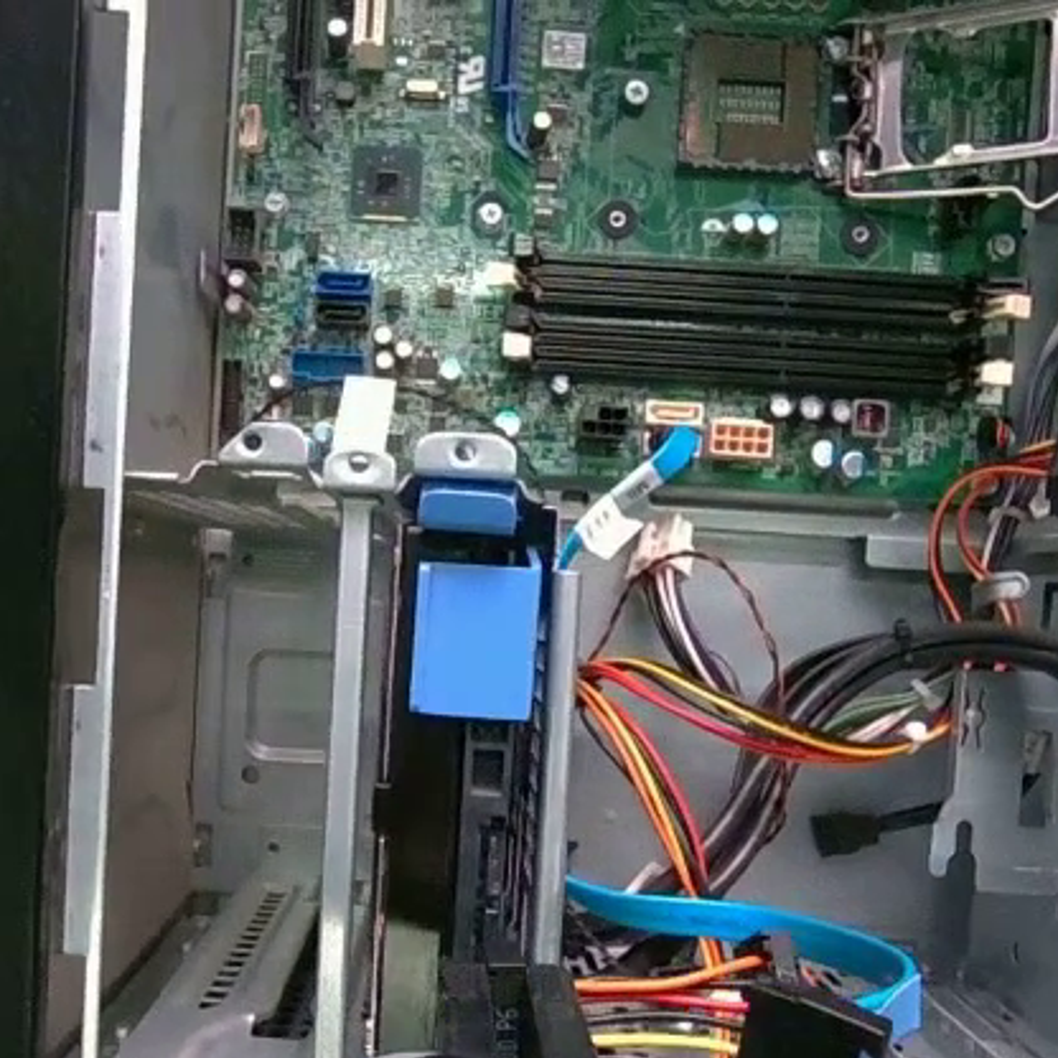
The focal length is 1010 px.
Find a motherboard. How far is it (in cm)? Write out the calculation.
Location: (565, 217)
Opposite edges: (226, 234), (1019, 254)
Span in the image = √((1019 − 226)² + (254 − 234)²) = 793 px
Actual span ≈ 24.3 cm
Depth = focal length × actual span / span in the image = 1010 × 24.3 / 793 = 30.9 cm
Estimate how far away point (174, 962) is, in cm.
26.8
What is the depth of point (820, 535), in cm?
32.1
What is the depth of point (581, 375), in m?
0.31
